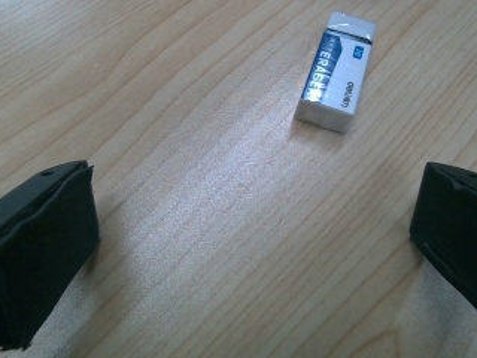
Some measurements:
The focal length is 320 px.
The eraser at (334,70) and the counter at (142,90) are 7 centimeters apart.
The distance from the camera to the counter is 12 centimeters.
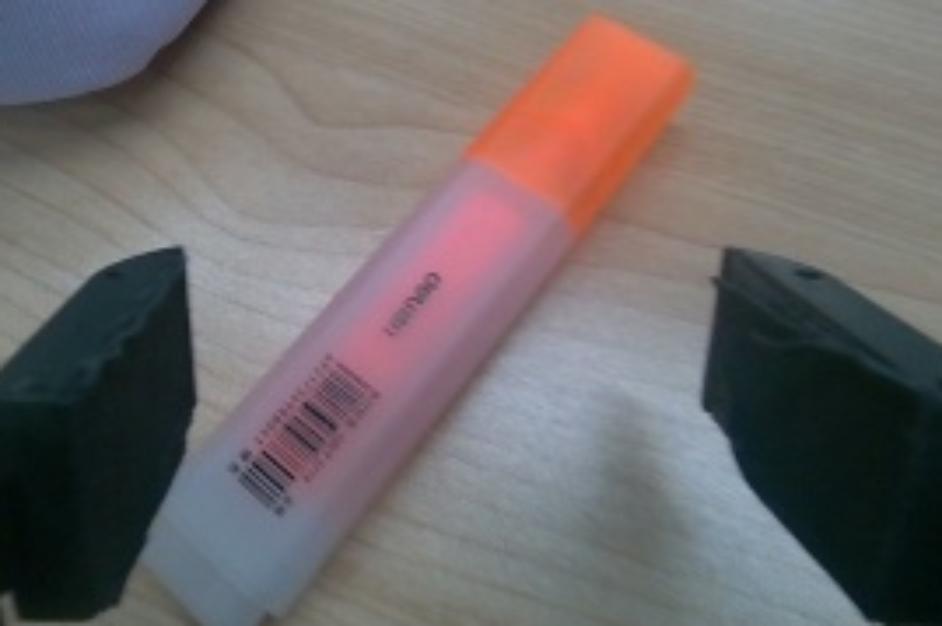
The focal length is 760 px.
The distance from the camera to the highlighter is 12 centimeters.
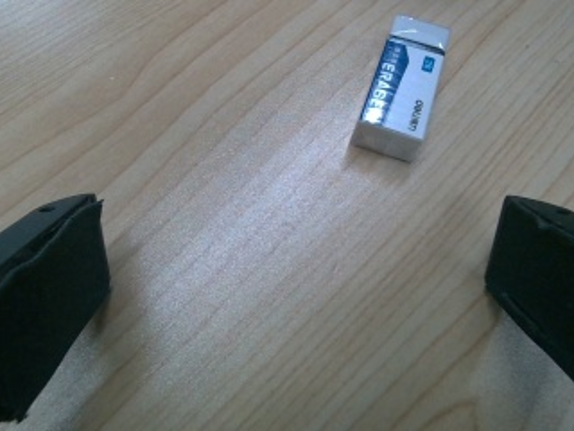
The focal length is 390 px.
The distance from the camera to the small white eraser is 11 centimeters.
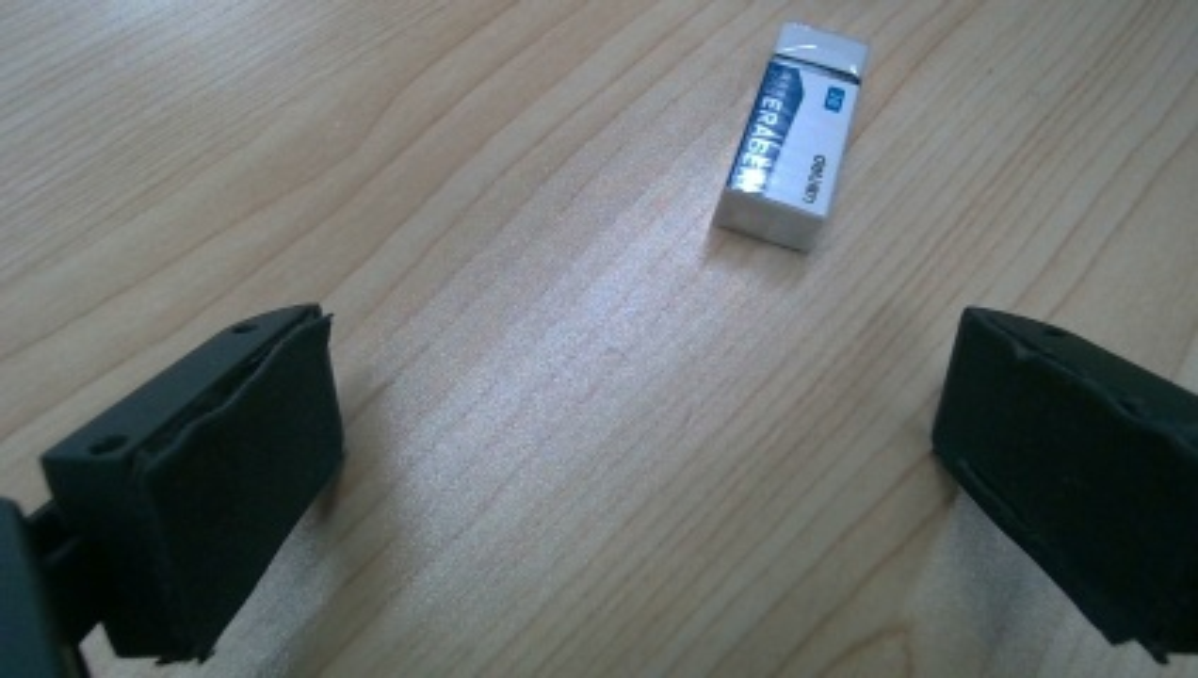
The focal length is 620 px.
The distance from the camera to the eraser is 11 centimeters.
